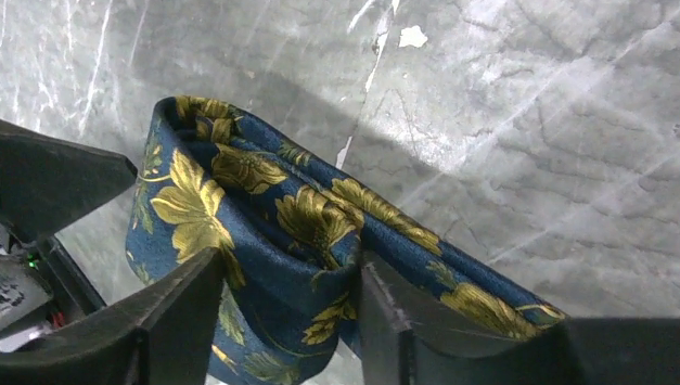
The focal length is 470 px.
| pixel (x=527, y=199) observed depth | 12.6 centimetres. |
| pixel (x=407, y=227) observed depth | 14.6 centimetres. |
| pixel (x=671, y=106) observed depth | 10.4 centimetres. |
| pixel (x=23, y=174) observed depth | 19.0 centimetres. |
| pixel (x=64, y=363) observed depth | 5.2 centimetres. |
| pixel (x=579, y=157) observed depth | 11.7 centimetres. |
| pixel (x=435, y=95) distance from lens | 13.6 centimetres. |
| distance pixel (x=64, y=363) to pixel (x=407, y=227) | 10.8 centimetres. |
